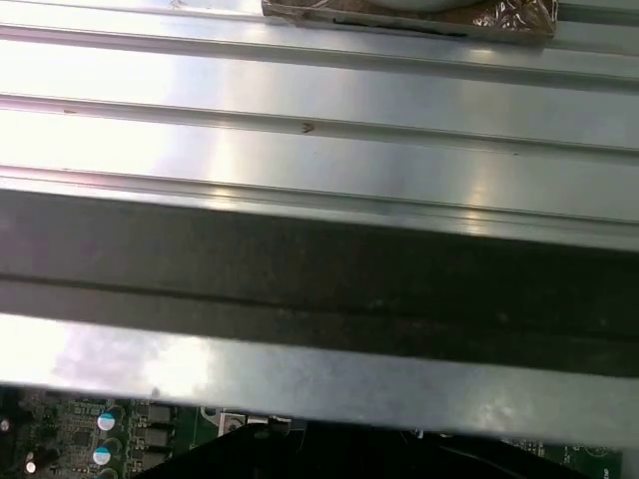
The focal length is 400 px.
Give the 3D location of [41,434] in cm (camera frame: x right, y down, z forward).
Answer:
(-12.8, 8.9, 18.2)

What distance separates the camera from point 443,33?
0.220 m

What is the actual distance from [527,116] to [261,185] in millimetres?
152

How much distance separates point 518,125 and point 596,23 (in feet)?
0.240

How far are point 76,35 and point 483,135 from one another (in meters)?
0.234

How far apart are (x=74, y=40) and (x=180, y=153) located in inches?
3.51

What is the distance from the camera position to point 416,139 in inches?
8.65

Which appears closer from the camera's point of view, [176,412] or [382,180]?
[176,412]

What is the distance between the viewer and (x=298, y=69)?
0.220m

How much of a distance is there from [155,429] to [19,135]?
17.6cm

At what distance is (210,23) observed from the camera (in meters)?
0.221

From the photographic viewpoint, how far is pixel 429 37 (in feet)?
0.721

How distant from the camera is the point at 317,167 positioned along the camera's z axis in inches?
8.57

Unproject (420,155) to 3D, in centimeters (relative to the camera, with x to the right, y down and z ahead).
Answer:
(5.7, -4.9, 21.7)

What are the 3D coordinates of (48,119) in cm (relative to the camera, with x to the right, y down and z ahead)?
(-15.0, -7.0, 21.8)

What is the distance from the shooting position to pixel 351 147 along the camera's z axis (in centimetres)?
21.9

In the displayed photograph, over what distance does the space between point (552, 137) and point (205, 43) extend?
7.89 inches

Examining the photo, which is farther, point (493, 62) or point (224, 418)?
point (493, 62)

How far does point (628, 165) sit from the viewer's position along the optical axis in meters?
0.216

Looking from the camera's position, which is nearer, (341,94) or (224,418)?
(224,418)

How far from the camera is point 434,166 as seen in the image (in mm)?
217
